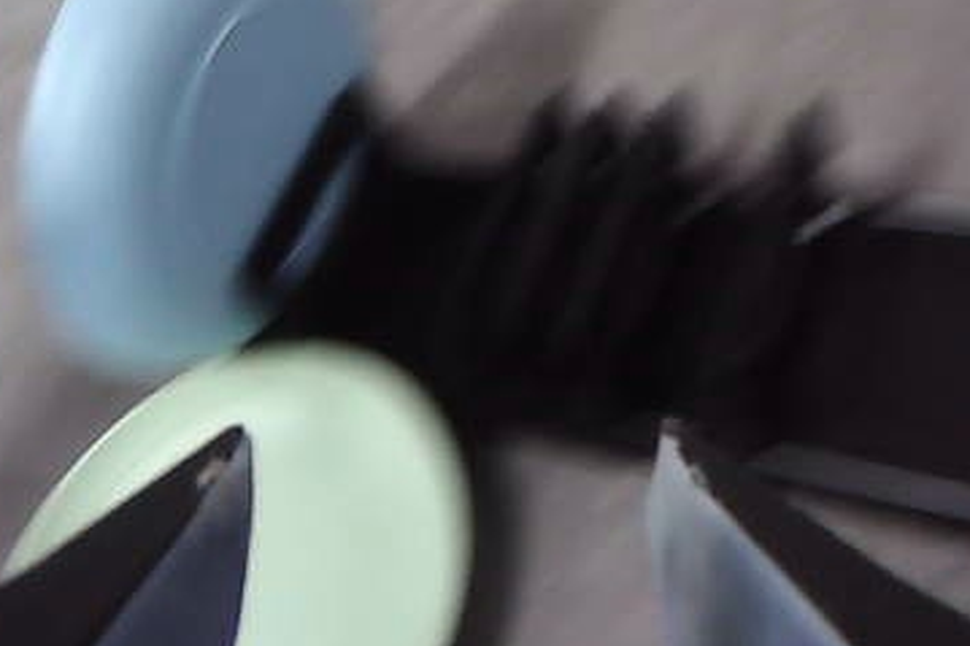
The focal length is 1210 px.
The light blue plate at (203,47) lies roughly 29.5 cm from the fingertips.
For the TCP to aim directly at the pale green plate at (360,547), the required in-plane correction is 3.5 cm left and 20.6 cm down.
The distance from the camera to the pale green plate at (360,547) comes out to 45.5 cm.
